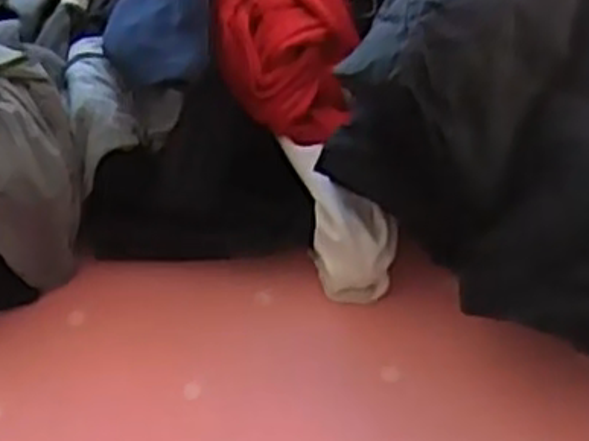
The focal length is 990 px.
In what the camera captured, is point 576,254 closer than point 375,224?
Yes

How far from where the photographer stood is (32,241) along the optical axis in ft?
3.34

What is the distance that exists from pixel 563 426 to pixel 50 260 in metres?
0.56

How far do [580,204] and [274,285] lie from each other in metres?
0.33

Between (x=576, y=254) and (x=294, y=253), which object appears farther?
(x=294, y=253)

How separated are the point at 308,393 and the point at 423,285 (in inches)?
6.96

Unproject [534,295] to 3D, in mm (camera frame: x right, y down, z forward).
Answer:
(227, 72, 963)

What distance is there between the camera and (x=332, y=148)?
39.62 inches

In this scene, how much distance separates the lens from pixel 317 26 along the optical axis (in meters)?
1.07

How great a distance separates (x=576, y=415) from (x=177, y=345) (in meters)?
0.41

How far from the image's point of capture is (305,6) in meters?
1.07

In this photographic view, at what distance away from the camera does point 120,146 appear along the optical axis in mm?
1026

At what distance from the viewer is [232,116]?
3.517ft

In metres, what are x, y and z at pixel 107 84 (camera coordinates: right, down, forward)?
(-0.192, -0.139, 1.017)

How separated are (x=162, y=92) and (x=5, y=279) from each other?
259 millimetres

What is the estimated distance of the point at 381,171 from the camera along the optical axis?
3.277 feet

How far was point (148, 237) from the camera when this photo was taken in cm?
107.3

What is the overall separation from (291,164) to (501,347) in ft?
0.96

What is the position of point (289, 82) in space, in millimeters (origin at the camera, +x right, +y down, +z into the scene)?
(-6, -146, 1073)

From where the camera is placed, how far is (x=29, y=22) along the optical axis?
1.08 meters
